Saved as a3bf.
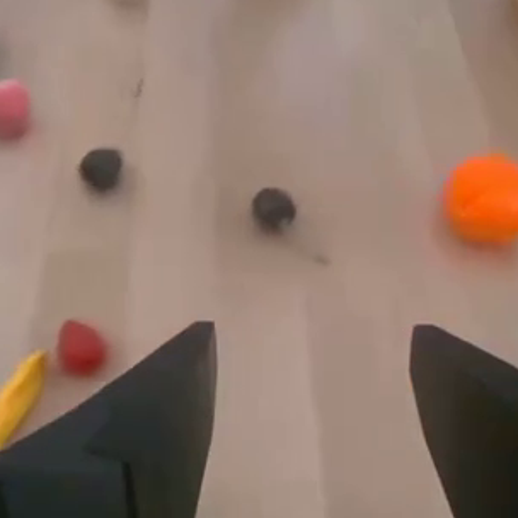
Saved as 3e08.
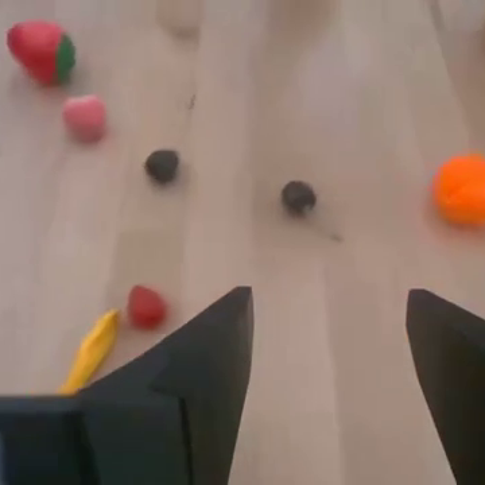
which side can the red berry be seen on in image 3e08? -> Left.
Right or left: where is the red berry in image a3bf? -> Left.
